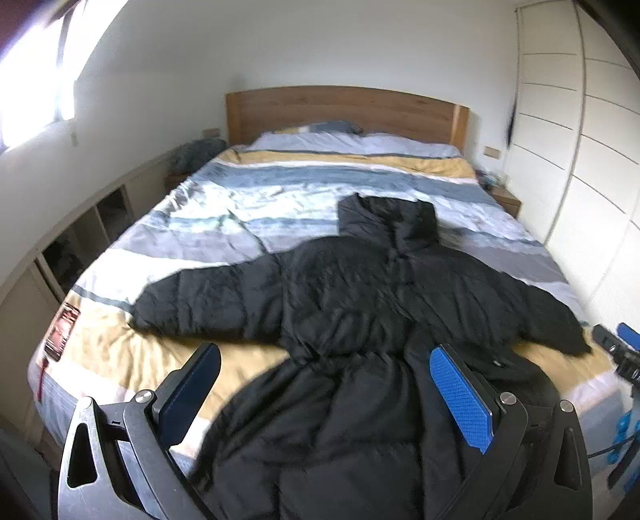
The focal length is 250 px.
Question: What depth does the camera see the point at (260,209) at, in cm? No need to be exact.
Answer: ~84 cm

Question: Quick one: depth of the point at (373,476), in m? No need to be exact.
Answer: ~0.19 m

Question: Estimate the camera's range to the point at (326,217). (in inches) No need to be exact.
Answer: ~31 in

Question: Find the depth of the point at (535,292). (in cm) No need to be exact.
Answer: ~46 cm

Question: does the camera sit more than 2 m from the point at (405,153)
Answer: no

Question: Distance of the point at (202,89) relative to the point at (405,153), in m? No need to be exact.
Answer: ~1.67 m

